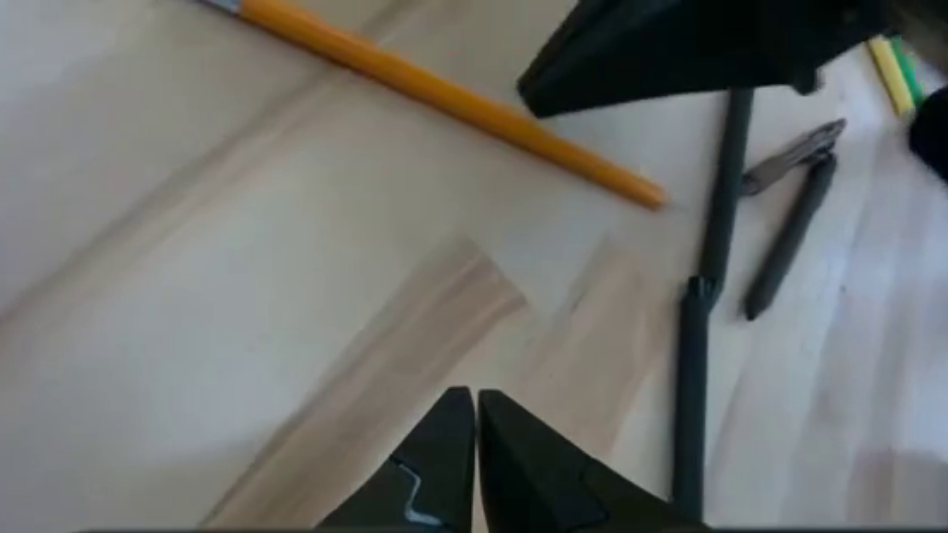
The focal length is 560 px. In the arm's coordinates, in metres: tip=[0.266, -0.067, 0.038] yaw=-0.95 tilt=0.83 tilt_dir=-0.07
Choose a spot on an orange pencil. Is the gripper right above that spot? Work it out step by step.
Orange pencil: pixel (437, 93)
Where the gripper would land: (381, 424)
Offset right in the image ≈ 0.014 m
Offset up in the image ≈ 0.097 m
Image right, in the arm's axes = (cos(yaw), sin(yaw)) = (cos(-0.95), sin(-0.95)) = (0.582, -0.813)
Image up, in the arm's axes = (-sin(yaw), cos(yaw)) = (0.813, 0.582)
Move = offset right × image right + offset up × image up = 0.014 × (0.582, -0.813) + 0.097 × (0.813, 0.582) = (0.087, 0.045) m
Goal = tip + move = (0.266, -0.067) + (0.087, 0.045) = (0.353, -0.022) m
Distance to move = √(0.087² + 0.045²) = 0.098 m
Lined up (within 0.02 m)? 0.098 ≥ 0.02, so no
